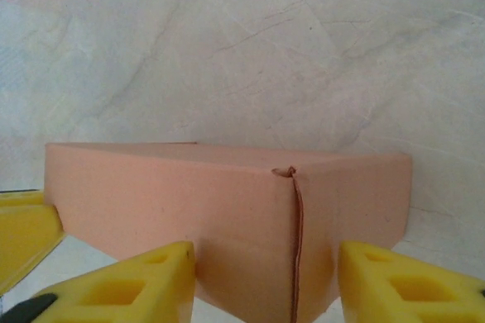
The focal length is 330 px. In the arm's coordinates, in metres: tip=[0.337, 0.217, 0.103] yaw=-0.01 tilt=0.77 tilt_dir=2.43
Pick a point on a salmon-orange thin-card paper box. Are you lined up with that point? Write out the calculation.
Salmon-orange thin-card paper box: pixel (266, 215)
Spot straight below the gripper: (266, 258)
Offset right in the image ≈ 0.009 m
Offset up in the image ≈ 0.015 m
Image right, in the arm's axes = (cos(yaw), sin(yaw)) = (cos(-0.01), sin(-0.01)) = (1.000, -0.010)
Image up, in the arm's axes = (-sin(yaw), cos(yaw)) = (0.010, 1.000)
Move = offset right × image right + offset up × image up = 0.009 × (1.000, -0.010) + 0.015 × (0.010, 1.000) = (0.009, 0.015) m
Goal = tip + move = (0.337, 0.217) + (0.009, 0.015) = (0.346, 0.232) m
Distance to move = √(0.009² + 0.015²) = 0.017 m
Lined up (within 0.02 m)? 0.017 < 0.02, so yes
